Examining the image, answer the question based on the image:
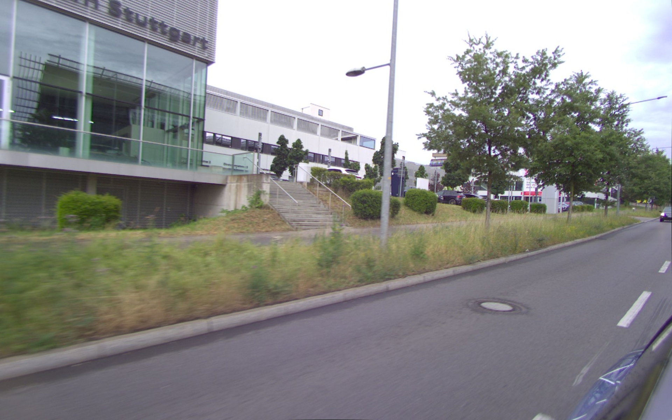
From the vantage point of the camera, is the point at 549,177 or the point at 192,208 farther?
the point at 549,177

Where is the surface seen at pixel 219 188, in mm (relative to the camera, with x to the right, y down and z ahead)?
(-5675, -855, 17569)

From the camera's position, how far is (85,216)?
1170 cm

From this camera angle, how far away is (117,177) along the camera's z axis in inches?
673

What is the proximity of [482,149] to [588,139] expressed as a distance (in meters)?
11.2

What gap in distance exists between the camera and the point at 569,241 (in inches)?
573

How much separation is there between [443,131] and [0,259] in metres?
11.7

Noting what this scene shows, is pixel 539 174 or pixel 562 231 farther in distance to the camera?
pixel 539 174

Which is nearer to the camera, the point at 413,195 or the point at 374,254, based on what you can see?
the point at 374,254

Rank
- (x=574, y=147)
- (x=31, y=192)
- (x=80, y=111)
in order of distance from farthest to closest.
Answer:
(x=574, y=147), (x=80, y=111), (x=31, y=192)

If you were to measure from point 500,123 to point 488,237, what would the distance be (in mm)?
3763

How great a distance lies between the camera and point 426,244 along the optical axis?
967cm

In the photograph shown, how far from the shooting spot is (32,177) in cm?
1490

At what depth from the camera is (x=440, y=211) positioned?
2393 cm

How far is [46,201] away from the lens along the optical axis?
15257 mm

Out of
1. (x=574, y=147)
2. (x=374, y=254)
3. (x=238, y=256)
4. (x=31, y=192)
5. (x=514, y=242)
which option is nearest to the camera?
(x=238, y=256)

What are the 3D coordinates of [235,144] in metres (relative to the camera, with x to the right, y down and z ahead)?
(-13.09, -8.06, 47.49)

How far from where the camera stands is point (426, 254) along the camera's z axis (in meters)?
8.41

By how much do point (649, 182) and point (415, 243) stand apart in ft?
217

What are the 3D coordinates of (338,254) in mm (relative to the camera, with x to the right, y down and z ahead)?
(144, 889, 6566)

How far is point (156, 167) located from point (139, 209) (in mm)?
4274

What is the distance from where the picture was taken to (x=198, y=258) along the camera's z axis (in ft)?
21.2

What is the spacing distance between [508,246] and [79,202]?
45.8ft
